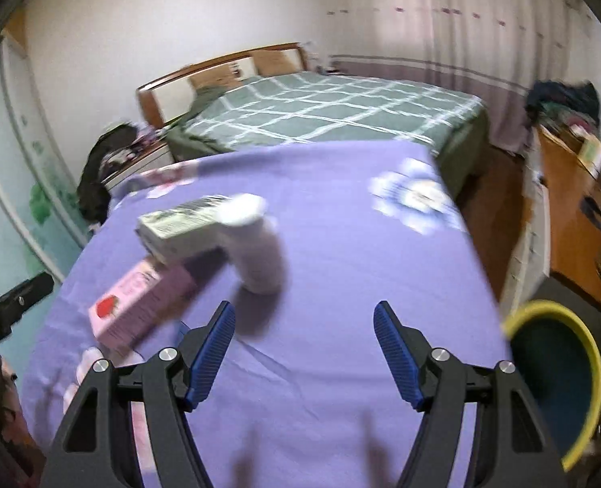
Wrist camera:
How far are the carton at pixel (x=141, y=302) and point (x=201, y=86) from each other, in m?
2.224 m
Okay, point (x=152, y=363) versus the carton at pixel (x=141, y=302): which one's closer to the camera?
Point (x=152, y=363)
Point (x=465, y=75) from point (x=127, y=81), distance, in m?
3.204 m
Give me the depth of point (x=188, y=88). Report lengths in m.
1.727 m
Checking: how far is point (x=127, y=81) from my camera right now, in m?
1.366 m
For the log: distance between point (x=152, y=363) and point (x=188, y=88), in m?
2.394 m
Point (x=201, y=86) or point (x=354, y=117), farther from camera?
Point (x=201, y=86)
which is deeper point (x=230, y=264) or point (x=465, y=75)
Point (x=465, y=75)
